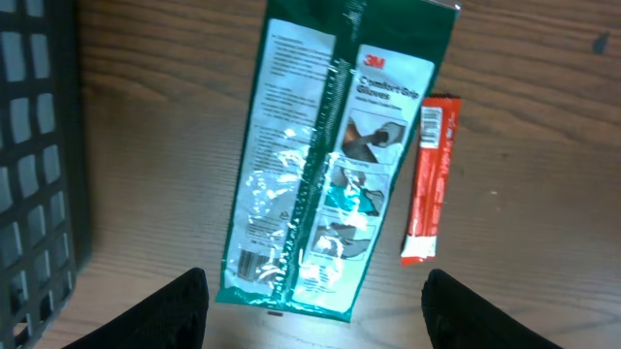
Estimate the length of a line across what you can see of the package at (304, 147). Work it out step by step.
Real span ≈ 13.3 cm
Edges: (245, 137), (400, 164)
Apparent span = √((400 - 245)² + (164 - 137)²) = 157 px
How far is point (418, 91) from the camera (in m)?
0.247
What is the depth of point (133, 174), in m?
0.279
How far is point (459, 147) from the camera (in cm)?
27.1
